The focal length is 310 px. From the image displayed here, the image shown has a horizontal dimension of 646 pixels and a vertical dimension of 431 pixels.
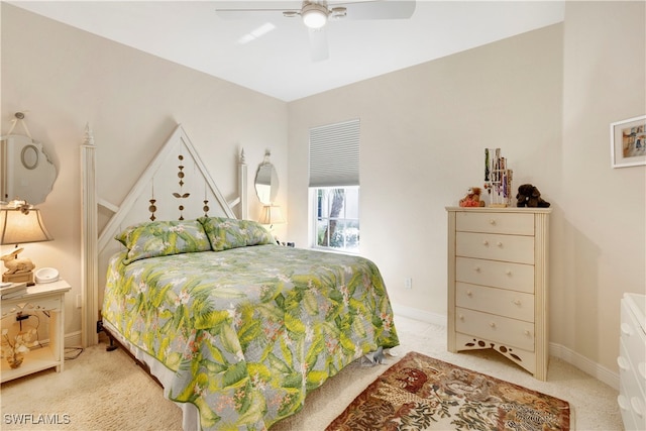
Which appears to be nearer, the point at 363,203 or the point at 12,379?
the point at 12,379

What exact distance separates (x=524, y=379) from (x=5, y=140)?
13.5ft

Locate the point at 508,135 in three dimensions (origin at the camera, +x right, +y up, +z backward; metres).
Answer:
(1.66, 0.71, -2.79)

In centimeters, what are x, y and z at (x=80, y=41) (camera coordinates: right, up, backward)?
(-208, 149, -267)

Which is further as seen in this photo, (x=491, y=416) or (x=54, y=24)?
(x=54, y=24)

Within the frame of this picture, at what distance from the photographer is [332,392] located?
79.7 inches

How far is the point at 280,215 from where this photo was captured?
13.3 feet

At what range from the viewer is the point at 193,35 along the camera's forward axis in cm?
277

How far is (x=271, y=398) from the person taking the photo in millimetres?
1574

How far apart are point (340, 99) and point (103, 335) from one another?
3.54 meters

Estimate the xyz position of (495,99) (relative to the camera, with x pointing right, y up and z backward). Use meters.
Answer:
(1.58, 1.06, -2.85)

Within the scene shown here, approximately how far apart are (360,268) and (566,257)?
5.37 feet

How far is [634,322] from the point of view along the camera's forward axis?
1.42 m

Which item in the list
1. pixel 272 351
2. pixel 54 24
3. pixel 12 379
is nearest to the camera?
pixel 272 351

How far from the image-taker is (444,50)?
119 inches

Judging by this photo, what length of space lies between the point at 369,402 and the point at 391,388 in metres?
0.22

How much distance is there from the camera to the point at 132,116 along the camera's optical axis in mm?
2996

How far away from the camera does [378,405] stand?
6.19 feet

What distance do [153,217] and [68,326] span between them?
1128 mm

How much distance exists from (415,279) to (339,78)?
2.46 metres

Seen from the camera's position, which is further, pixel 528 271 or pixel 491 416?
pixel 528 271

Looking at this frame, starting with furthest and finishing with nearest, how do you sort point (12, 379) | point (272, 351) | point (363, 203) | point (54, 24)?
point (363, 203)
point (54, 24)
point (12, 379)
point (272, 351)

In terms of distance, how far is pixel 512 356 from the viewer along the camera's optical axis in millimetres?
2305
